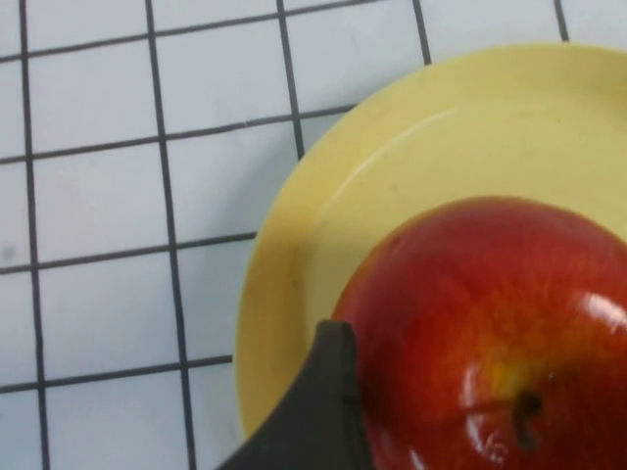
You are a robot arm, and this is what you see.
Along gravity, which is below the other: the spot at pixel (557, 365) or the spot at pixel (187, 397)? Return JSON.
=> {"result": "spot at pixel (187, 397)"}
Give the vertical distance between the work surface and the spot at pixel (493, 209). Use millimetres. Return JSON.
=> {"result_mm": 71}
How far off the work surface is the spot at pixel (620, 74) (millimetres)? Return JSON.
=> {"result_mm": 15}
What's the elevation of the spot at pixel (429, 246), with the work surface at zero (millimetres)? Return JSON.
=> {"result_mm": 75}
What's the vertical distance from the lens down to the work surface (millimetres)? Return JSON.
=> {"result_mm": 194}
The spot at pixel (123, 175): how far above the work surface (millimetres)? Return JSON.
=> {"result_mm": 0}
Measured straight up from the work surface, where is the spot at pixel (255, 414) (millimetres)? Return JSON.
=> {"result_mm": 17}
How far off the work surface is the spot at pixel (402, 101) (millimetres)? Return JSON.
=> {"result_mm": 17}
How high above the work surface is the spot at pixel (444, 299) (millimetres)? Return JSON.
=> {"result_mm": 81}
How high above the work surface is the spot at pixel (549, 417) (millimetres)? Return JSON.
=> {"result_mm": 79}
